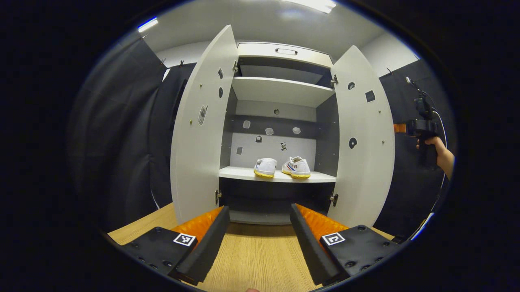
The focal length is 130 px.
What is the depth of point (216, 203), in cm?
43.4
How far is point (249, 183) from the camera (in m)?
0.722
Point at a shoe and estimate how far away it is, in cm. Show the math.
Position in the image: (266, 163)
Edge pixels: (255, 164), (274, 169)
Apparent span = sqrt((274 - 255)^2 + (169 - 164)^2) = 20 px
True span: about 7.1 cm
Distance from the camera = focal length * true span / apparent span = 130 * 7.1 / 20 = 46.1 cm
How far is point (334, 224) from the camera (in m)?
0.084
